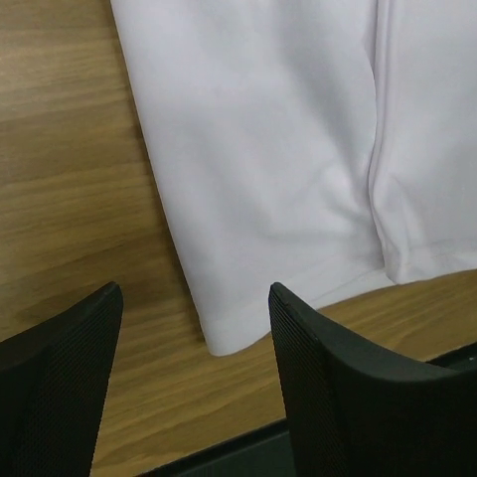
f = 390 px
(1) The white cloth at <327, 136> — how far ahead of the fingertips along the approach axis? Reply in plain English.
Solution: To be level with the white cloth at <327, 136>, the gripper must still advance 8.0 cm.
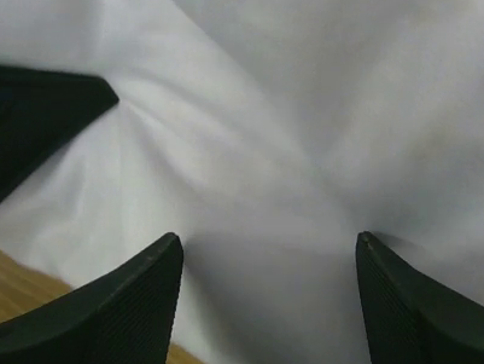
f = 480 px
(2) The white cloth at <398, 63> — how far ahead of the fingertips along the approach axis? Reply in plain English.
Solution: To be level with the white cloth at <398, 63>, the gripper must still advance 3.5 cm.
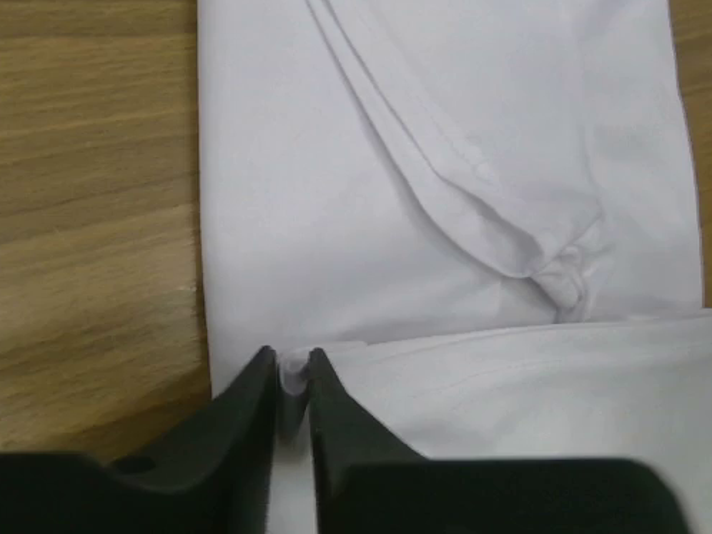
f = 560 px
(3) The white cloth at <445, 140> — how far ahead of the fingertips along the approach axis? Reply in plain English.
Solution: To be level with the white cloth at <445, 140>, the gripper must still advance 9.2 cm.
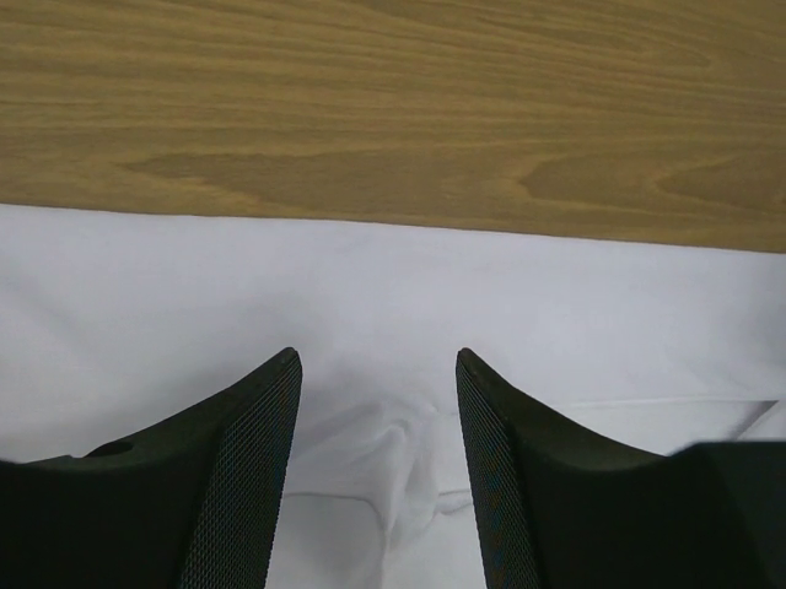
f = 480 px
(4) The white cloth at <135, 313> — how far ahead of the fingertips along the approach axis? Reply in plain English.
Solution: To be level with the white cloth at <135, 313>, the gripper must still advance 3.1 cm.
